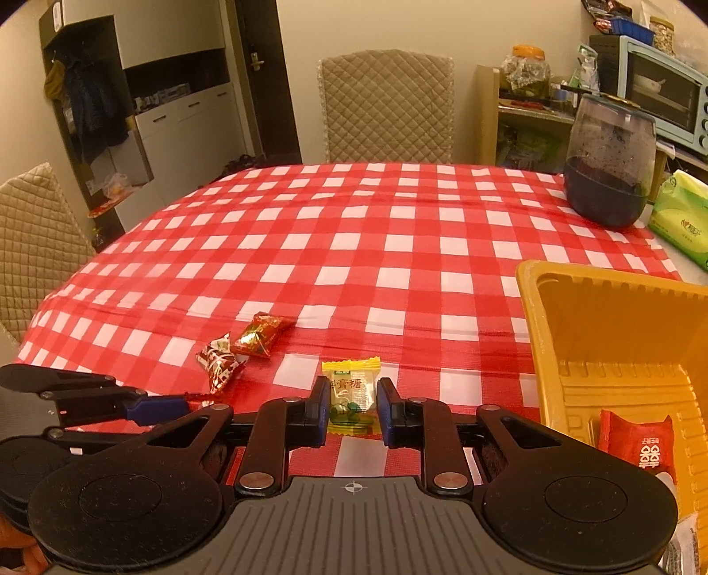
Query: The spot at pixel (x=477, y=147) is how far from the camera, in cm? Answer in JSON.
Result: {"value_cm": 100.6}
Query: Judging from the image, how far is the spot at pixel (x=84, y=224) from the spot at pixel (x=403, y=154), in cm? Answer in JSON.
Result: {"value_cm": 201.5}
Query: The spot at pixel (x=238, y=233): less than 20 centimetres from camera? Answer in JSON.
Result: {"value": false}
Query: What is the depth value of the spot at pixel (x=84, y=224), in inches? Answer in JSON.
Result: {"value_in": 62.9}
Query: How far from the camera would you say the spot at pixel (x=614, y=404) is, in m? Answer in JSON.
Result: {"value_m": 0.165}
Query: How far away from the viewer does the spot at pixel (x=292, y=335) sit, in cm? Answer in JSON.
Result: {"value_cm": 24.5}
